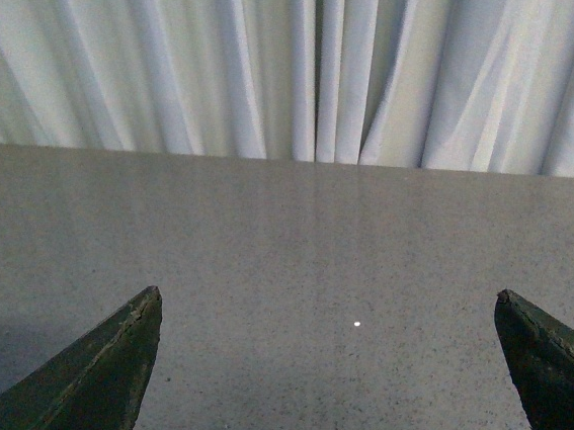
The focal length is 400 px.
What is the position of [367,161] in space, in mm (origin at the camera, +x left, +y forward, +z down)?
(-134, 662, -89)

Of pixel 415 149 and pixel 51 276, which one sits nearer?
pixel 51 276

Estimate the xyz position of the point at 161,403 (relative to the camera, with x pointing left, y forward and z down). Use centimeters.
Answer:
(10.0, 32.2, 14.9)

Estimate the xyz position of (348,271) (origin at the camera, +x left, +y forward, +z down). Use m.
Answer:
(-0.069, 0.447, 0.063)

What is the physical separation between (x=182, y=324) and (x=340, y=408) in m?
0.169

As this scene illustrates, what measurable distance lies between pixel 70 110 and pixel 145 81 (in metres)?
0.192

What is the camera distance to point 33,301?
42.9cm

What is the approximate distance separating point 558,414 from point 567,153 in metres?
0.627

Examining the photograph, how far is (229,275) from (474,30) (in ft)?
1.410

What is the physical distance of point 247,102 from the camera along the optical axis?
0.655m

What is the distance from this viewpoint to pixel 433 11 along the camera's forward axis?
1.711ft

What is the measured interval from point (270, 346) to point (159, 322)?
282 millimetres

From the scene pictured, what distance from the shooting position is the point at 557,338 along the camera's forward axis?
0.256 ft

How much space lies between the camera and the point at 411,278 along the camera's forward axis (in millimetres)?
433

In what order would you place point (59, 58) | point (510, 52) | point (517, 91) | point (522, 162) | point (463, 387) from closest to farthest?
point (463, 387) → point (510, 52) → point (517, 91) → point (522, 162) → point (59, 58)

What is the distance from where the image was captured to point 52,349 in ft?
1.227

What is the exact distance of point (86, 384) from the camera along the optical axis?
0.070 metres

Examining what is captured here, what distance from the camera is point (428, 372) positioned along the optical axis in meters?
0.334

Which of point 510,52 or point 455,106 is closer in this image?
point 510,52

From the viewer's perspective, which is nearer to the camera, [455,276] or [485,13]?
[455,276]

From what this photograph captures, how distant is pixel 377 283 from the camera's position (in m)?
0.428

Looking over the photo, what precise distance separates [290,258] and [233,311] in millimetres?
99

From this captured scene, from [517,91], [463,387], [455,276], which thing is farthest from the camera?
[517,91]
